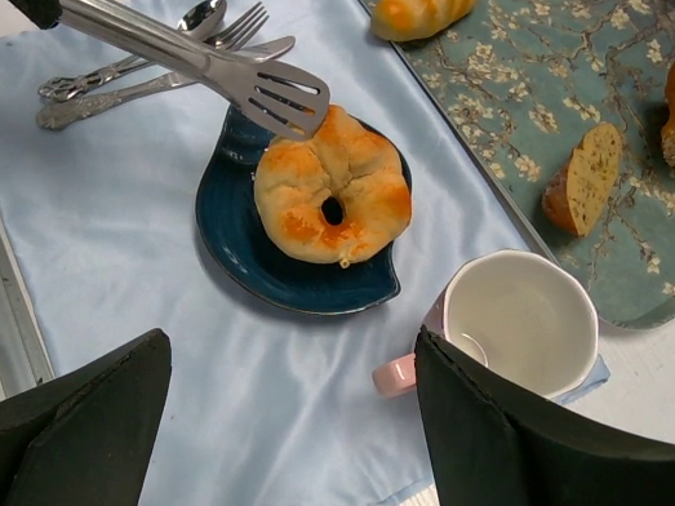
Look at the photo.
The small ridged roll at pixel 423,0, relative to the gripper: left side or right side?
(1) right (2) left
(1) right
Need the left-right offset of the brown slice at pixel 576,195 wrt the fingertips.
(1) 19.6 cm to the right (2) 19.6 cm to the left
(1) 19.6 cm to the right
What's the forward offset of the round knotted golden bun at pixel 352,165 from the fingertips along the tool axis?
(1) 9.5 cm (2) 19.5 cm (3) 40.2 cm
(2) 19.5 cm
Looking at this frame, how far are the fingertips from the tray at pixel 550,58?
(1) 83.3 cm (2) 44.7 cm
(2) 44.7 cm
